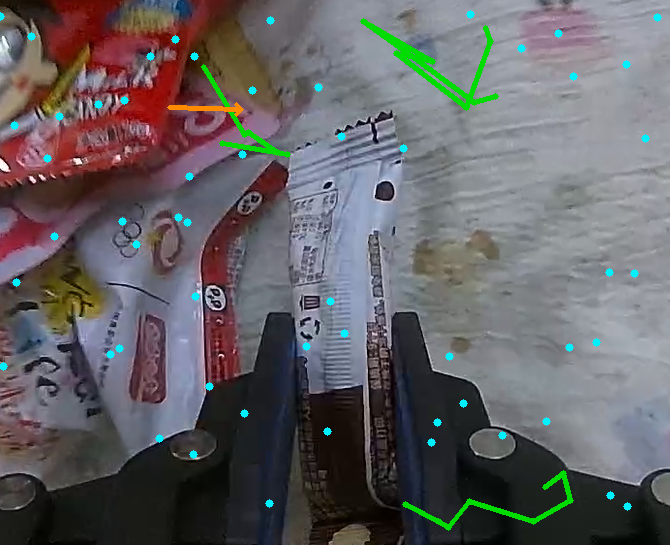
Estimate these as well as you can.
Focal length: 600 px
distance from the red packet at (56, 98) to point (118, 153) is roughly 3.7 centimeters
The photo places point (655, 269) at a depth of 13.0 centimeters.
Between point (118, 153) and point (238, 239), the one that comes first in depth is point (118, 153).
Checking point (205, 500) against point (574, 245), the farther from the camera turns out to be point (574, 245).
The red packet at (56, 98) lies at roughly 14.1 centimeters from the camera.
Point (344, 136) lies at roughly 12.5 centimeters from the camera.
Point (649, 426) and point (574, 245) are 4.9 centimeters apart.
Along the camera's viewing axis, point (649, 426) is 12.6 centimeters out.
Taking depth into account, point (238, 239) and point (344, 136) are 4.3 centimeters apart.
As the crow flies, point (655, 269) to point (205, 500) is 11.4 centimeters.
